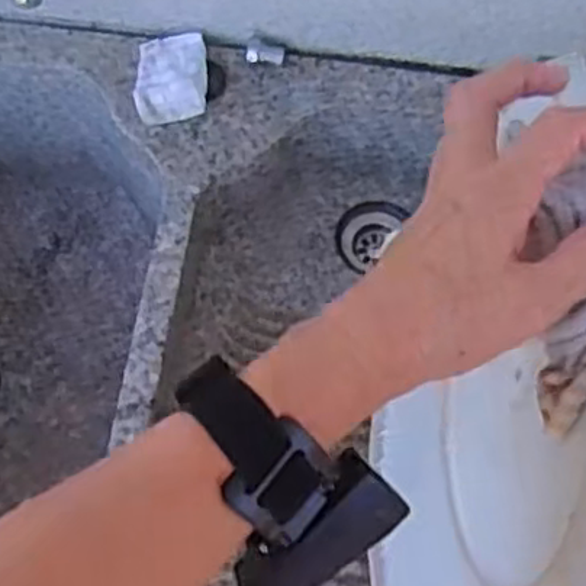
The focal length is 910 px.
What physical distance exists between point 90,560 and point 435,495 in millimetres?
225

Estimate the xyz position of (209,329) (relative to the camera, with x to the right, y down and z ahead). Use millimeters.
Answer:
(-65, 29, 708)

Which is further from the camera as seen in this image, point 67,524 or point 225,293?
point 225,293

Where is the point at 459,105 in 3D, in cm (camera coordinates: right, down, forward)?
(6.9, -7.8, 38.0)

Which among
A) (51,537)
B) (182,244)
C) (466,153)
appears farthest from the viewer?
(182,244)

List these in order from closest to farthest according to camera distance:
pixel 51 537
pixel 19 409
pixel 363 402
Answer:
pixel 51 537
pixel 363 402
pixel 19 409

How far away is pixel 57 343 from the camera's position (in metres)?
0.828

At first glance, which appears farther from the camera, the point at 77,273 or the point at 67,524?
the point at 77,273

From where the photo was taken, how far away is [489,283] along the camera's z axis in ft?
1.095

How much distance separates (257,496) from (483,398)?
0.611 feet

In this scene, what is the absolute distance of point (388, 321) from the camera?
0.333 meters

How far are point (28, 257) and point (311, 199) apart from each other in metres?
0.283

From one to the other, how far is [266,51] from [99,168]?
22.1cm

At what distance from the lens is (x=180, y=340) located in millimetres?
697

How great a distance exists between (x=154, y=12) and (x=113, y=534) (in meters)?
0.491

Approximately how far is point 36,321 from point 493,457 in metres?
0.515

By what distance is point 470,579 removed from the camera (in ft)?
1.411

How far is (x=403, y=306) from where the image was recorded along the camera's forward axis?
13.19 inches

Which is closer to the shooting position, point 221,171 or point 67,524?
point 67,524

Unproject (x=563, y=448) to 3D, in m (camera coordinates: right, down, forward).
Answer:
(0.115, 0.066, 0.398)

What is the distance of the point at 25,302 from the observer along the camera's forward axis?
0.839 meters

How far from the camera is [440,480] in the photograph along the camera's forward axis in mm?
475

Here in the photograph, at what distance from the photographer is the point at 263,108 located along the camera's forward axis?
0.694 m
